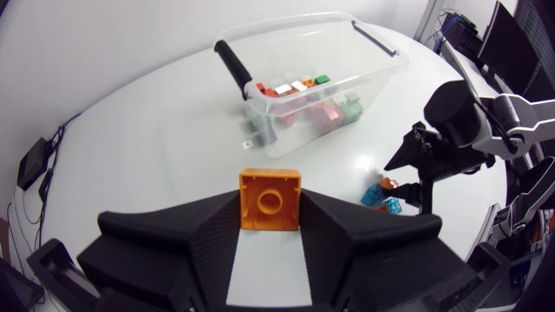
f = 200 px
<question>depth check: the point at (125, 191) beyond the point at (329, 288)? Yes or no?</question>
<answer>yes</answer>
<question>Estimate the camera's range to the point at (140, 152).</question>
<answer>about 35.7 centimeters</answer>
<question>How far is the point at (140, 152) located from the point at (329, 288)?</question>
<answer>about 42.8 centimeters</answer>
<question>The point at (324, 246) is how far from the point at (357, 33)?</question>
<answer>about 40.6 centimeters</answer>
